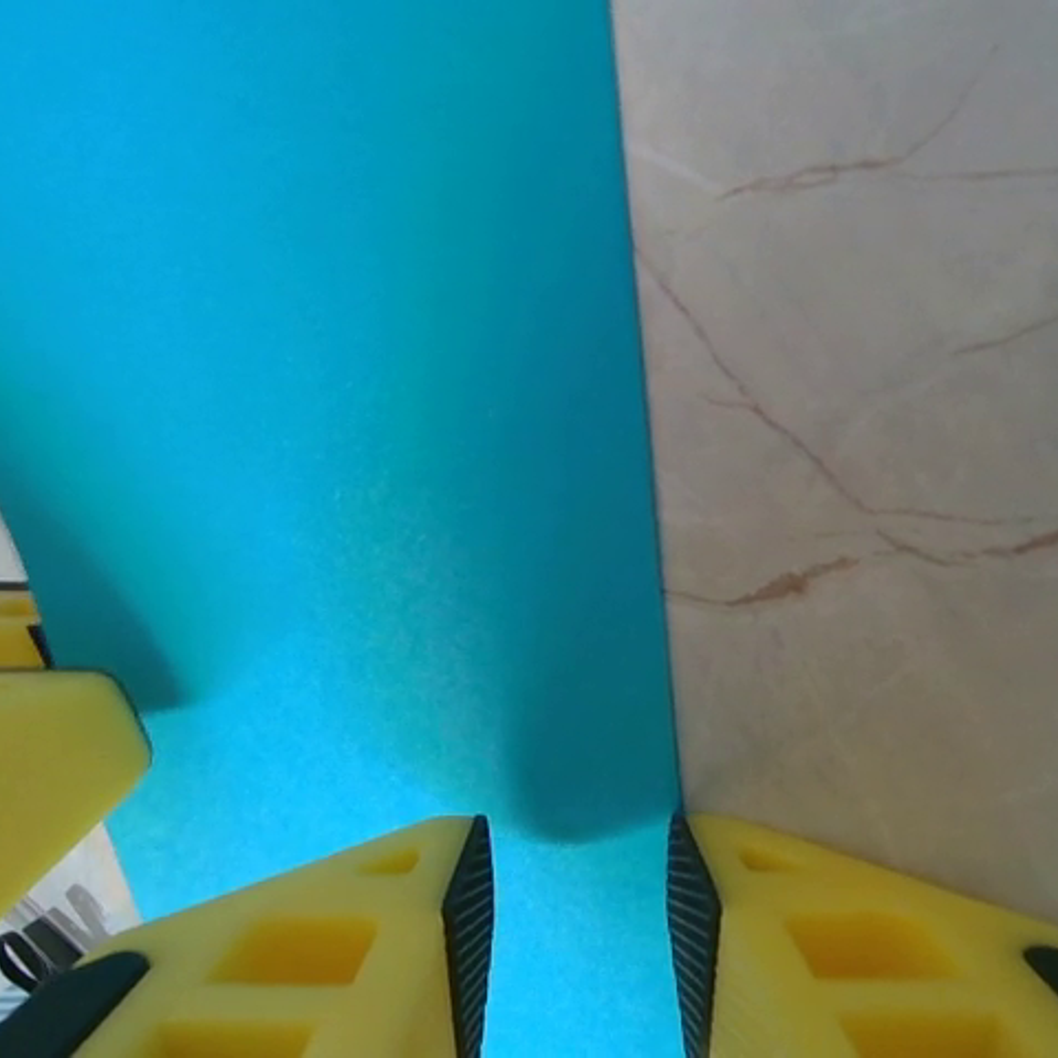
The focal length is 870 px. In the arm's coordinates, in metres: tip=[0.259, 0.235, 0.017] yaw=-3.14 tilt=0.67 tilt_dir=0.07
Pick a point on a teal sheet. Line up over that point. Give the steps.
Teal sheet: pixel (258, 285)
Spot straight below the gripper: (600, 836)
Error right in the picture ≈ -0.038 m
Error up in the picture ≈ 0.056 m
Picture right, in the arm's axes = (cos(yaw), sin(yaw)) = (cos(-3.14), sin(-3.14)) = (-1.000, -0.002)
Picture up, in the arm's axes = (-sin(yaw), cos(yaw)) = (0.002, -1.000)
Move = error right × picture right + error up × picture up = -0.038 × (-1.000, -0.002) + 0.056 × (0.002, -1.000) = (0.038, -0.056) m
New position = tip + move = (0.259, 0.235) + (0.038, -0.056) = (0.297, 0.179) m
Length of the move = √(0.038² + (-0.056)²) = 0.068 m
Lined up before the move (within 0.02 m)? 0.068 ≥ 0.02, so no
